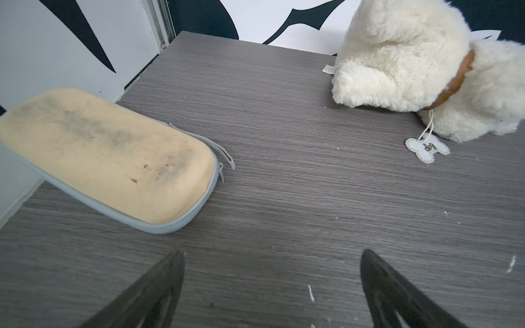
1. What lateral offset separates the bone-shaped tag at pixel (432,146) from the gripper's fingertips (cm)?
21.0 centimeters to the right
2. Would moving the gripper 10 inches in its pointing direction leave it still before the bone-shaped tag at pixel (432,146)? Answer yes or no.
no
